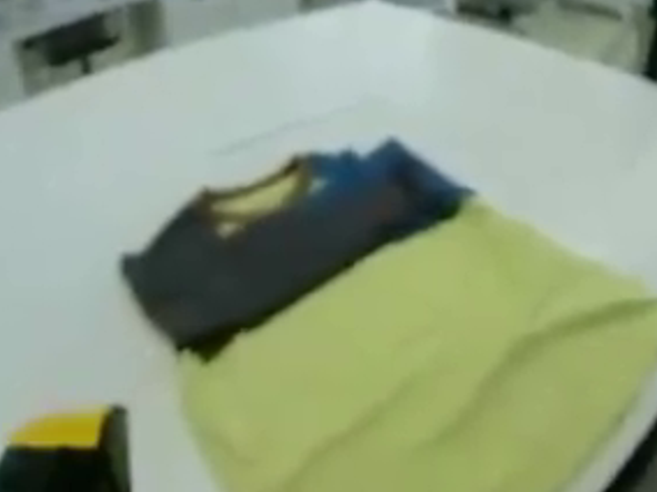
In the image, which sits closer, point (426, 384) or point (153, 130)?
point (426, 384)

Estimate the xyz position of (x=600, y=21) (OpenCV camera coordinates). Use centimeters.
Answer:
(257.1, -216.6, 385.3)

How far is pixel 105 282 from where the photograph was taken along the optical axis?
451 mm

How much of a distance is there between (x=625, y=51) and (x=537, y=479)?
2487 mm

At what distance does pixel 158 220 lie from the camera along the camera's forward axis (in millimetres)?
525

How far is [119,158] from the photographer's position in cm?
65.4

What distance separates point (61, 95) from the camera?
915mm

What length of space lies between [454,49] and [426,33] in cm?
14.0

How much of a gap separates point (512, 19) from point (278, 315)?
143.57 inches

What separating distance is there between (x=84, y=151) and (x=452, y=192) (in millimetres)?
552

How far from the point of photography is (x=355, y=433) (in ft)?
1.01

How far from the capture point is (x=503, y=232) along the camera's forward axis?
44.5 centimetres

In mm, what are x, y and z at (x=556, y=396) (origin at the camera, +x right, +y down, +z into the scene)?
(155, 109, 307)

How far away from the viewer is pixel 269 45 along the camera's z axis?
101.4 cm

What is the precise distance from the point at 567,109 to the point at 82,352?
0.70 m

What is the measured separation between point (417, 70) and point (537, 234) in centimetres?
48.7

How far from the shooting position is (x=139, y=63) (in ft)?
3.33

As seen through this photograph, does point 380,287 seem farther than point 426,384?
Yes

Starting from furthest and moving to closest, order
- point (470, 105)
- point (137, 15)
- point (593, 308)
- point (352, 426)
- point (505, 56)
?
1. point (137, 15)
2. point (505, 56)
3. point (470, 105)
4. point (593, 308)
5. point (352, 426)

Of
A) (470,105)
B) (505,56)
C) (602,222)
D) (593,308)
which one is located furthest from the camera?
(505,56)

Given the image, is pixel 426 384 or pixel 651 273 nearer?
pixel 426 384

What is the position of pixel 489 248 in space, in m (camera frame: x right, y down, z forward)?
(0.146, 0.003, 0.432)

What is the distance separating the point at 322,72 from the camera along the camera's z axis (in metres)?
0.84
